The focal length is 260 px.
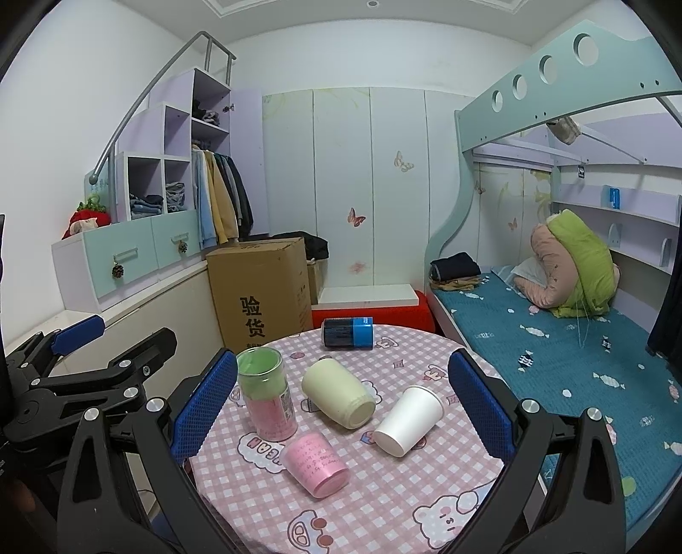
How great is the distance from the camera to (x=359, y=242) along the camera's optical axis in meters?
1.845

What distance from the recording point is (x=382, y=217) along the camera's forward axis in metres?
1.786

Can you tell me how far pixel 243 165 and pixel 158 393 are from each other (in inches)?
59.77

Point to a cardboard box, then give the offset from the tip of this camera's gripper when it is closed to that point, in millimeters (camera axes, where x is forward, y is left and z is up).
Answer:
(262, 289), offset (1077, 367, -21)

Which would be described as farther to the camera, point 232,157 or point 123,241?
point 232,157

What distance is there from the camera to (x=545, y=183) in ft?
5.122

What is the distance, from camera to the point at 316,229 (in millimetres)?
1834

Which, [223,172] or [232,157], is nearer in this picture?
[223,172]

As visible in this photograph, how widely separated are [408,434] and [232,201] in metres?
1.584

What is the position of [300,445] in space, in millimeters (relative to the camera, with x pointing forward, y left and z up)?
(263, 47, -199)

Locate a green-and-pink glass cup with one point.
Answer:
[267,392]

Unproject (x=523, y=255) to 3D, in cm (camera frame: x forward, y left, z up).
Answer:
(175.3, -148.1, 17.7)

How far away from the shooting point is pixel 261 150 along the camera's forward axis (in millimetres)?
1626

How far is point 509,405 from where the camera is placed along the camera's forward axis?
6.7 cm

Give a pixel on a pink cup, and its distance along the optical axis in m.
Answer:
(316, 465), 0.239 m

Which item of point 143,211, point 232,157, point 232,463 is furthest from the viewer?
point 232,157

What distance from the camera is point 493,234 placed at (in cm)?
174.0

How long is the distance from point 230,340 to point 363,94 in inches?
71.45

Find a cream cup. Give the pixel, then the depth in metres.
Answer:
(339, 392), 0.353 metres

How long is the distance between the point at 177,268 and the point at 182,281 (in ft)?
0.474

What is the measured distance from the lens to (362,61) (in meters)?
1.446

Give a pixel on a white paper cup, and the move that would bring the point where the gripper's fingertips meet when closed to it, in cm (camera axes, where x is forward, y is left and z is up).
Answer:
(409,420), offset (16.6, -8.8, -14.8)

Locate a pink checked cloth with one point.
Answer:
[384, 512]
